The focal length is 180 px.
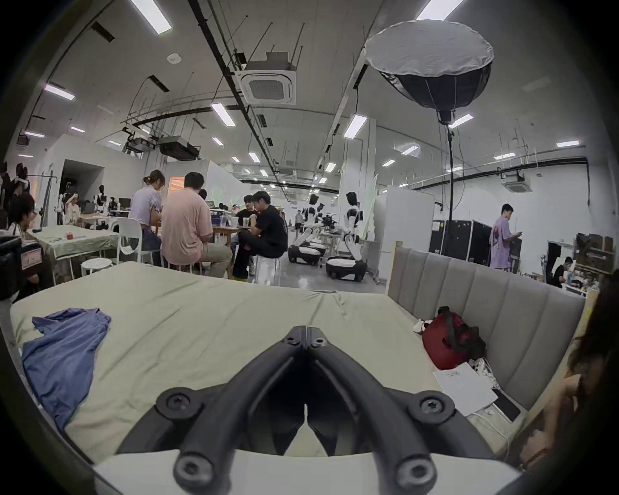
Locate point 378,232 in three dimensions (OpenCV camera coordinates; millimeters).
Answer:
(1326, -292, 3338)

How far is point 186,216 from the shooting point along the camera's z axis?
1.32 m

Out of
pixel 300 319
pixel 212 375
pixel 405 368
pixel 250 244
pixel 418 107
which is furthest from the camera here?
pixel 418 107

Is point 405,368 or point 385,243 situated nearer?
point 405,368

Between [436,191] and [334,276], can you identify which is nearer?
[334,276]

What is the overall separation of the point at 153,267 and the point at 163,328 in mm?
817

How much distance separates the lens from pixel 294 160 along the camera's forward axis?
8.16m

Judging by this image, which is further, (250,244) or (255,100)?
(255,100)

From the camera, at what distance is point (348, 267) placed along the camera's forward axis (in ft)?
9.78

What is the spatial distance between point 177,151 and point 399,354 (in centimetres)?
787.1

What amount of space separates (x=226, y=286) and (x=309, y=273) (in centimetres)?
236.4

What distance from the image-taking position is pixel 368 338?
2.140 ft

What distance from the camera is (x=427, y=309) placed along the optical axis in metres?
0.74

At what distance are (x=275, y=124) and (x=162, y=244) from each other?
22.322ft

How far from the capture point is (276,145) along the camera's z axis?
734.9 cm

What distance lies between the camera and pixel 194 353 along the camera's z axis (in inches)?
16.38

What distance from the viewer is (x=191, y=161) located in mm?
5673

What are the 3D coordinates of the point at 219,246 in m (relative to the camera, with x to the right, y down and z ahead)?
(-0.902, -0.011, 1.698)

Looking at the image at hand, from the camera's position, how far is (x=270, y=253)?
2.07 metres

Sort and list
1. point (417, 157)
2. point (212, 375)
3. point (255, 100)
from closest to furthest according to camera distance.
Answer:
point (212, 375)
point (255, 100)
point (417, 157)

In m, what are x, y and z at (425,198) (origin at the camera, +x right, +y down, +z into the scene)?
(2.145, -0.919, 2.876)

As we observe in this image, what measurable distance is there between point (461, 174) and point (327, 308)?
827.5 centimetres

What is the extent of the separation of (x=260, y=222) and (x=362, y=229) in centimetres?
235.3
